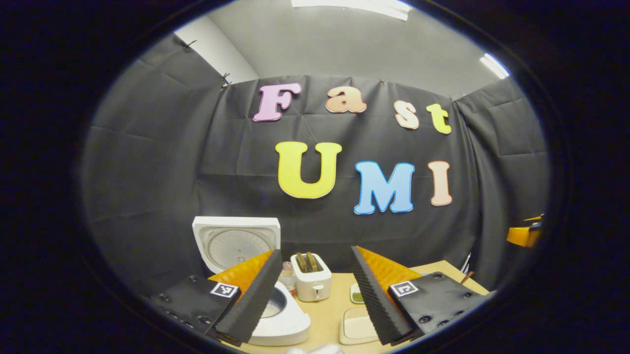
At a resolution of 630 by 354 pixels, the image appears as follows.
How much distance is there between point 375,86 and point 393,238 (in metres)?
1.160

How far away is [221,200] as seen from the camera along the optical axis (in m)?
0.808

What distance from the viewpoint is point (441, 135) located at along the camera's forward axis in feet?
2.626

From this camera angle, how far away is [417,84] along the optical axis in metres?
1.748

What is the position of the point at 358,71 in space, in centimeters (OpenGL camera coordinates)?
(67.4, 193.7, -186.5)

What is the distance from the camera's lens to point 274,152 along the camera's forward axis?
2.776ft

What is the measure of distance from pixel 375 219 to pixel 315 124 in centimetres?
70.1

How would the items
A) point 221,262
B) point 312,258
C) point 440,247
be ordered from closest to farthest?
point 221,262 < point 312,258 < point 440,247

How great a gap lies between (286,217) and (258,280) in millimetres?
747

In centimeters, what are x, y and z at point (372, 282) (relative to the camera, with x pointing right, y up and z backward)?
(4.0, -8.3, -8.3)

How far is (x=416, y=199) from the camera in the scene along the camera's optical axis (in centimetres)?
78.1

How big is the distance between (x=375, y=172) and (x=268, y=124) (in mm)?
700

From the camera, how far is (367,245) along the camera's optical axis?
2.583ft

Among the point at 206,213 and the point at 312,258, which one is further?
the point at 206,213

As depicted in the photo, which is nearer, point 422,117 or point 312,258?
point 312,258

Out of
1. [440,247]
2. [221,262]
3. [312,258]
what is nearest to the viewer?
[221,262]

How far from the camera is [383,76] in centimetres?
185.6

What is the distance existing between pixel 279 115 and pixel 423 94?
3.693 ft

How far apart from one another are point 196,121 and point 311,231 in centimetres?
105.2

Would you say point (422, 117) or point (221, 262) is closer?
point (221, 262)

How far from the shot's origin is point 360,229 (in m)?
0.797

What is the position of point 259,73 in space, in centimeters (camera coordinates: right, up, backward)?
(-102.0, 214.0, -209.1)

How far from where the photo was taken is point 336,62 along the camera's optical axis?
1.760 m
